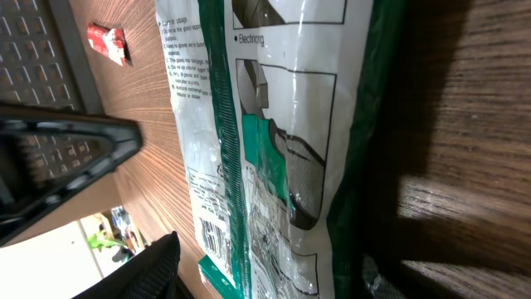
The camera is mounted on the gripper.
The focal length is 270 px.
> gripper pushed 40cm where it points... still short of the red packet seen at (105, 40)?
Nope.
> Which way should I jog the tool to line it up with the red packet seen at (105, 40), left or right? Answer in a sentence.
From the hand's current position, the red packet seen at (105, 40) is to the left.
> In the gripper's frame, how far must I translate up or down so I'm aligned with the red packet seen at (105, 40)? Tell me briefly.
Move 5.9cm up.
